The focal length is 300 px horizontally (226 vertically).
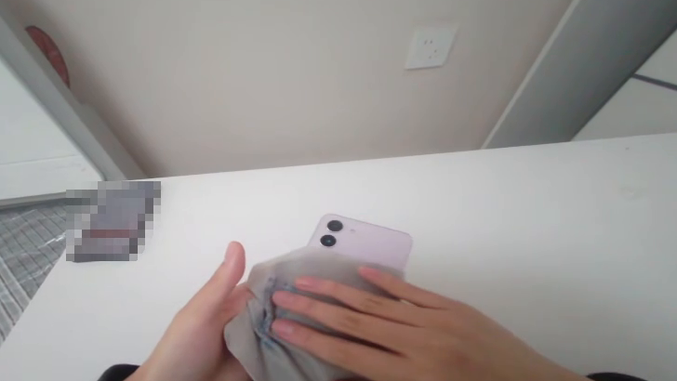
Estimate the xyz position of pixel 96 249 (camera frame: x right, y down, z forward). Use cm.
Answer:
(-29.2, 9.5, 29.8)

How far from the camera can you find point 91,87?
1.810 feet

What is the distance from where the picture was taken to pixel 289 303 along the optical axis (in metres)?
0.184

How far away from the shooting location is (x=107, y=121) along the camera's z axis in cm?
60.4

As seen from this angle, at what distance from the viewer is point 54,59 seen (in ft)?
1.627

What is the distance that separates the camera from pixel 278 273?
0.640 ft

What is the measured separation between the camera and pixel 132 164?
675 millimetres

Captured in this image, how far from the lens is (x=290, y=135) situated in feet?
2.616

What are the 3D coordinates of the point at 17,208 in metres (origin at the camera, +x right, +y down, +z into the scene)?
(-0.785, 0.056, 0.569)

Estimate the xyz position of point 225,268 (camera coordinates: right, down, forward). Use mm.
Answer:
(-64, 59, 155)

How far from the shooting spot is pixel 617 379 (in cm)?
19.4

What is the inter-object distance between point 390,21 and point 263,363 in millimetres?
806

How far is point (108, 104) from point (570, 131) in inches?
40.53

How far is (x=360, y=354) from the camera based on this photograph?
16.3cm
